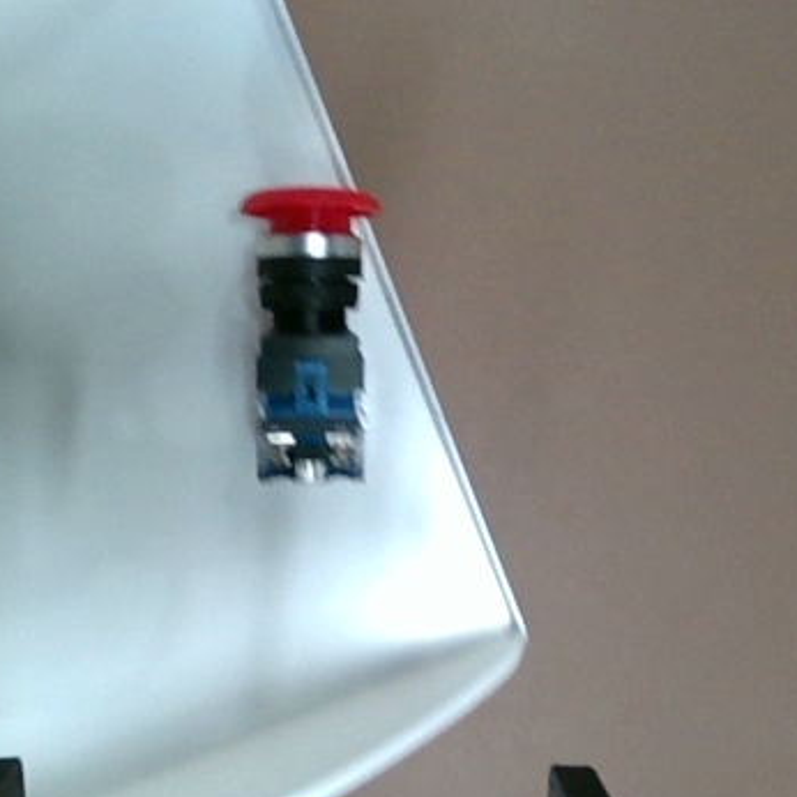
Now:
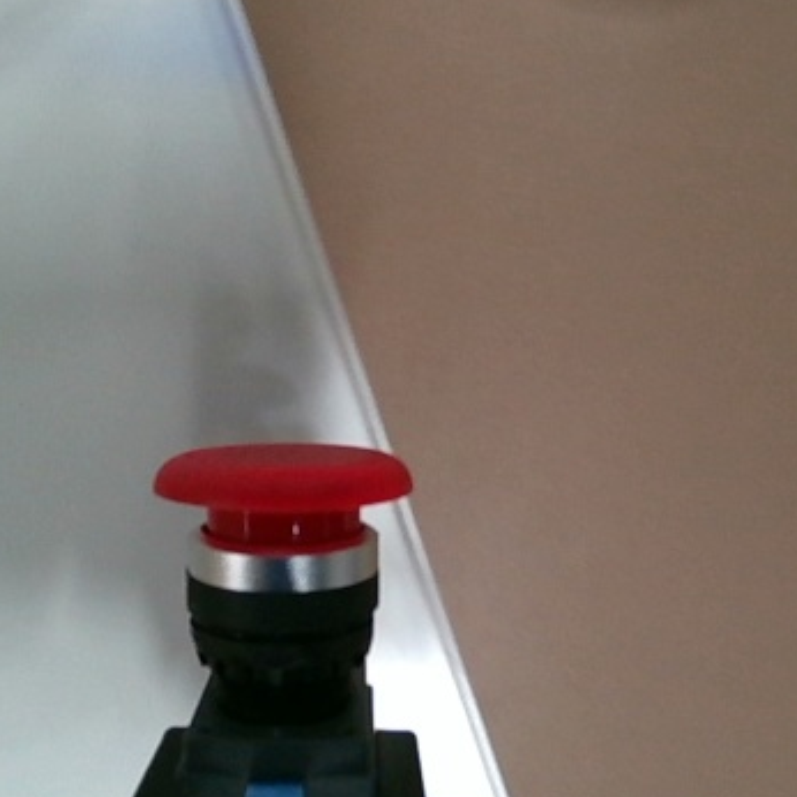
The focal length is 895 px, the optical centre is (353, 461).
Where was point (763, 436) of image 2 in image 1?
[703, 297]
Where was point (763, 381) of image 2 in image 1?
[700, 251]
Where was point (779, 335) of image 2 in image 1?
[711, 211]
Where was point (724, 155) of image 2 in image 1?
[656, 65]
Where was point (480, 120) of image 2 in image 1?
[452, 49]
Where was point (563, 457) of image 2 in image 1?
[536, 322]
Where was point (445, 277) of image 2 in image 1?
[431, 179]
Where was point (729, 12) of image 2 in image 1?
out of view
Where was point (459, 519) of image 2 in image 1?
[453, 377]
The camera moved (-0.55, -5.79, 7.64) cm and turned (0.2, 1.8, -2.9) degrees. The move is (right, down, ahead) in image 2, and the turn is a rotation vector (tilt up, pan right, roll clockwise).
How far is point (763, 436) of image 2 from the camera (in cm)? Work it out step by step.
Same point in image 1: (703, 297)
Lens distortion: small
With the camera's turn undone = (703, 297) rotated by (-0.2, -1.8, 2.9) degrees = (678, 319)
Parallax in y = 319 - 436 = -117 px
Pixels from centre = 319 - 461 = -142 px
Depth = (focal length · move down - pixels from centre · move ahead) / parallax = (895 · (-5.79) - (-142) · 7.64) / (-117) = (-5182.05 - (-1084.88)) / (-117) = -4097.17 / (-117) = 35.0 cm
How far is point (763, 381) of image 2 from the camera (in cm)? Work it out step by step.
Same point in image 1: (700, 251)
Lens distortion: small
With the camera's turn undone = (700, 251) rotated by (-0.2, -1.8, 2.9) degrees = (678, 274)
Parallax in y = 274 - 381 = -107 px
Pixels from centre = 274 - 461 = -187 px
Depth = (focal length · move down - pixels from centre · move ahead) / parallax = (895 · (-5.79) - (-187) · 7.64) / (-107) = (-5182.05 - (-1428.68)) / (-107) = -3753.37 / (-107) = 35.1 cm
